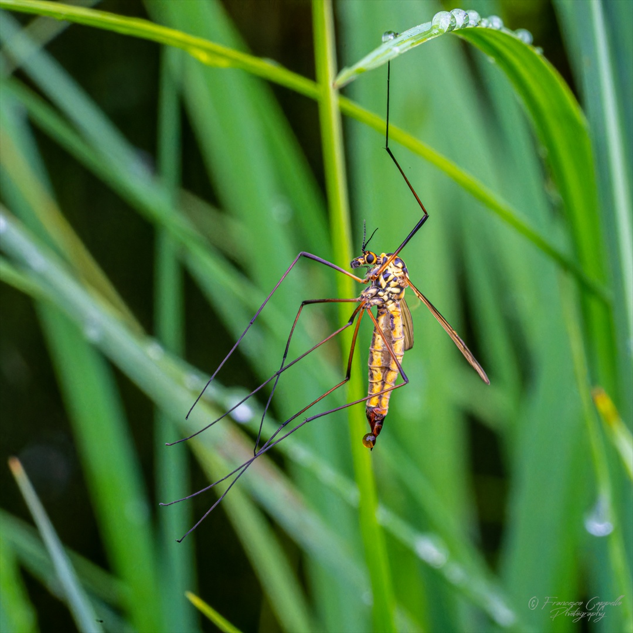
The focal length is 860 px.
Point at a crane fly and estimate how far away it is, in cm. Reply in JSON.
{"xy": [380, 347], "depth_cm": 8.4}
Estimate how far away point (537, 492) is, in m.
0.094
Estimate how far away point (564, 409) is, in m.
0.095
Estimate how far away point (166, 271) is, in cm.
9.8
